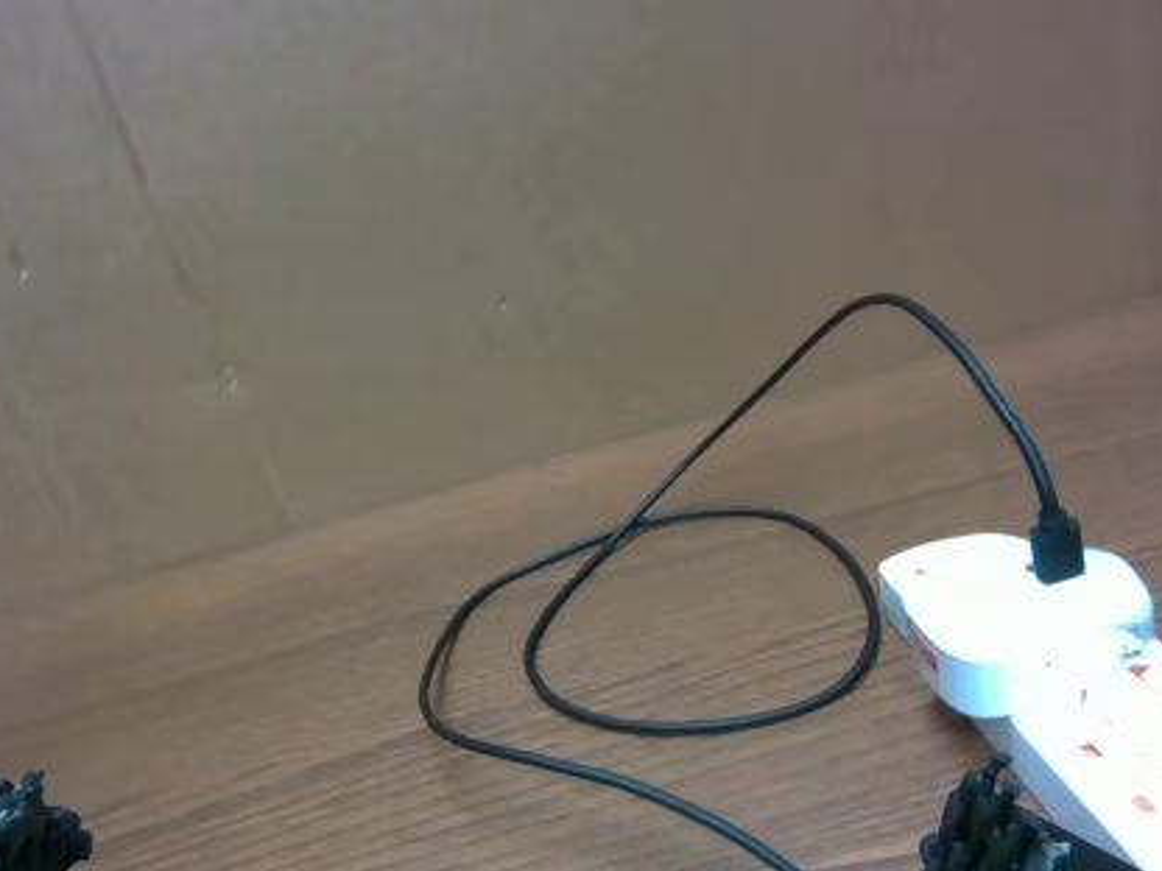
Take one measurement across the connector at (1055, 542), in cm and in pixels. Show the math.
Real size ≈ 2.3 cm
Edges: (1050, 511), (1062, 579)
Size in the image = √((1062 - 1050)² + (579 - 511)²) = 69 px
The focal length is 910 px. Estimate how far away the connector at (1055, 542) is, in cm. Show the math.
Distance from the camera = focal length × real size / size in the image = 910 × 2.3 / 69 = 30.3 cm
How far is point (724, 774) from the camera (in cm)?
34.1
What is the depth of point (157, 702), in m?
0.50
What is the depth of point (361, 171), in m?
0.56
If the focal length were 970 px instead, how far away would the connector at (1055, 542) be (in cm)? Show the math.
Distance from the camera = focal length × real size / size in the image = 970 × 2.3 / 69 = 32.3 cm
